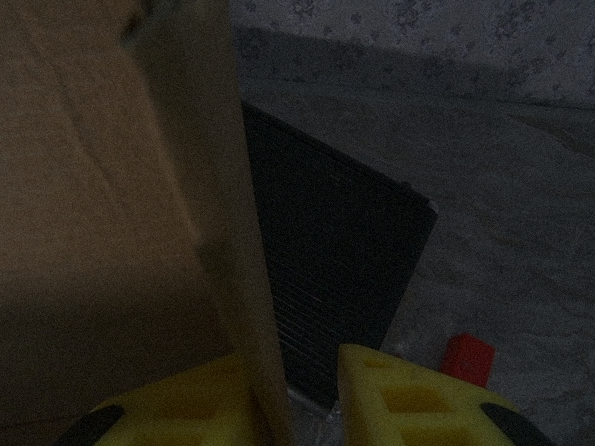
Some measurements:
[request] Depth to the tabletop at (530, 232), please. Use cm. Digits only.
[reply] 41
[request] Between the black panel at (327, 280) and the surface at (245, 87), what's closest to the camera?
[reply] black panel at (327, 280)
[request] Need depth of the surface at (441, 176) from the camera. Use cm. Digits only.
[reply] 43
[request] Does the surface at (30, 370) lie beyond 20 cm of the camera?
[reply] No
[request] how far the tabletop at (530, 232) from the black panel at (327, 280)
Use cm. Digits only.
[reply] 26
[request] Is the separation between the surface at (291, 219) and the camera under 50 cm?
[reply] Yes
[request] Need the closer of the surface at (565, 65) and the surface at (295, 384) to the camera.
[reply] surface at (295, 384)
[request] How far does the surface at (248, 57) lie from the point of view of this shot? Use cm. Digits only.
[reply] 46
